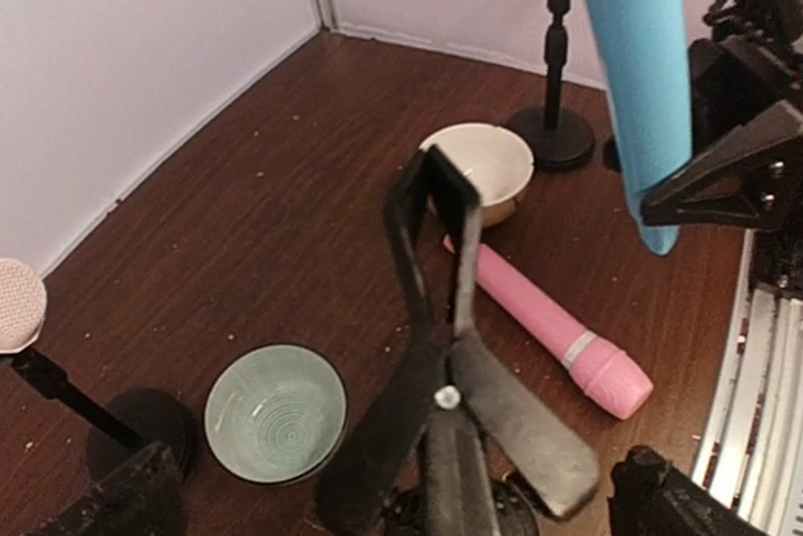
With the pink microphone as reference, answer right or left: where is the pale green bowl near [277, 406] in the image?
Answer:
Left.
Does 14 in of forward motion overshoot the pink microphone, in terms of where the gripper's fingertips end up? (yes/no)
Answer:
Yes.
